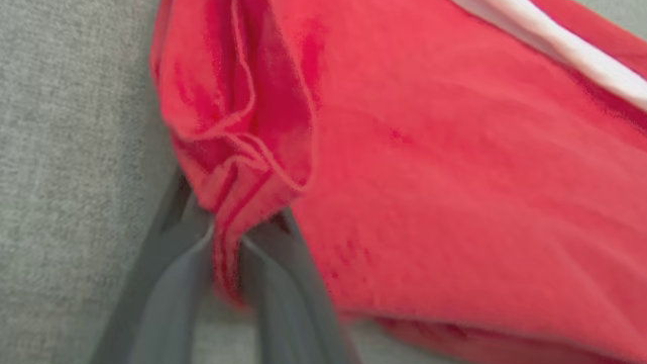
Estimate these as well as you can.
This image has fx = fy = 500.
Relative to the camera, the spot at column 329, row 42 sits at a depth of 13.7 centimetres.
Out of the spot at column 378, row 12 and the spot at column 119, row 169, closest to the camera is the spot at column 119, row 169.
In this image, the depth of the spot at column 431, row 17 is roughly 16.5 centimetres.
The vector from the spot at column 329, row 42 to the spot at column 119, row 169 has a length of 6.7 centimetres.
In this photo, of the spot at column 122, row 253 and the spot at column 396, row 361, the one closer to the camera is the spot at column 122, row 253.
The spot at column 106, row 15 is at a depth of 11.3 centimetres.
